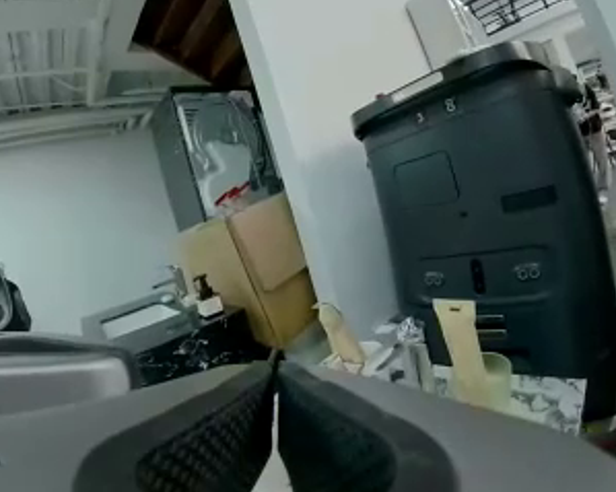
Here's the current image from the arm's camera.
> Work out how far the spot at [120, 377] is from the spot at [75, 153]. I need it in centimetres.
357.4 cm
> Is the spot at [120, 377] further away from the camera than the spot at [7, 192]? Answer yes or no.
no
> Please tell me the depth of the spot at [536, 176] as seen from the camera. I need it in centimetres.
57.2 cm
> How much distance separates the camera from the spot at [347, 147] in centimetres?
107.3 cm
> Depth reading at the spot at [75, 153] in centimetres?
262.6 cm
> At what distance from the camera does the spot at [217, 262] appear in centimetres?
102.0 cm
